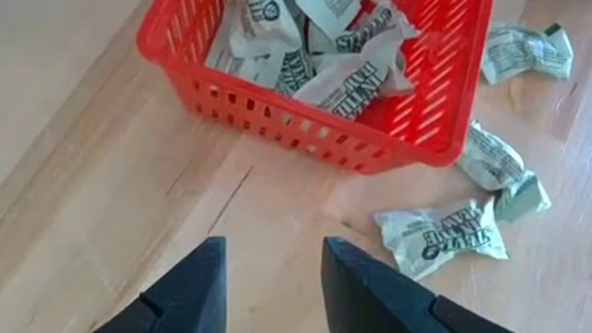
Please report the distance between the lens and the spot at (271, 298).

187 millimetres

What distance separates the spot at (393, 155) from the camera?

171 millimetres

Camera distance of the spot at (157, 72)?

212 millimetres

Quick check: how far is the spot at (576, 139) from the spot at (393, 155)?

124 millimetres

